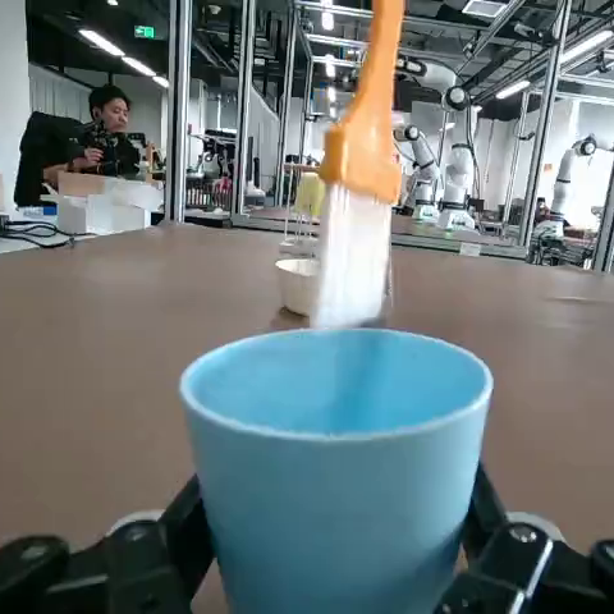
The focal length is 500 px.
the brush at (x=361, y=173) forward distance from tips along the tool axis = 0.7 cm
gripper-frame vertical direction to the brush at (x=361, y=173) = up
